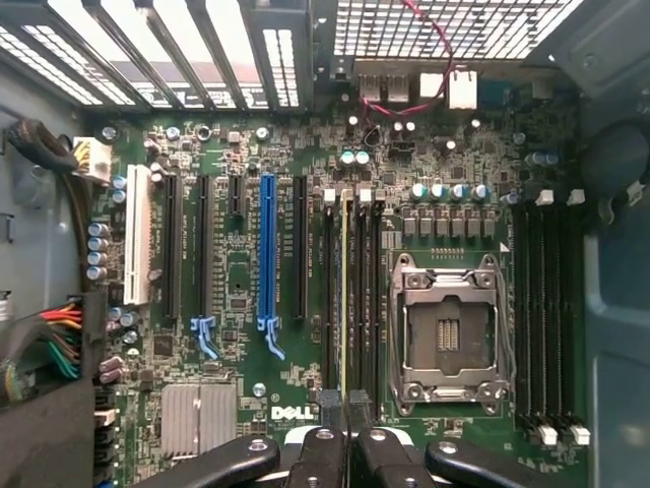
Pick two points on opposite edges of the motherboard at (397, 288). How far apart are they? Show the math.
Real size ~ 30.5 cm
Edge pixels: (109, 293), (580, 285)
Apparent size = sqrt((580 - 109)**2 + (293 - 285)**2) = 471 px
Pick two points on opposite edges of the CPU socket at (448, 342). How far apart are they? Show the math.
Real size ~ 8.3 cm
Edge pixels: (448, 269), (448, 402)
Apparent size = 402 - 269 = 133 px
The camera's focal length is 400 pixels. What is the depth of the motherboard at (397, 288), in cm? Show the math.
Depth = focal length * real size / apparent size = 400 * 30.5 / 471 = 25.9 cm
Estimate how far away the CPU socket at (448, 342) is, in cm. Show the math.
Depth = focal length * real size / apparent size = 400 * 8.3 / 133 = 25.0 cm
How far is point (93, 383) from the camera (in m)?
0.250
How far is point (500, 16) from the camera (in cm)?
19.0
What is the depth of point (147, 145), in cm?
25.0
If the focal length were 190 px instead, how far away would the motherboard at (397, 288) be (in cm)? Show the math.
Depth = focal length * real size / apparent size = 190 * 30.5 / 471 = 12.3 cm
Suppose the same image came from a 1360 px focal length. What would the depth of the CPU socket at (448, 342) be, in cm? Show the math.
Depth = focal length * real size / apparent size = 1360 * 8.3 / 133 = 84.9 cm
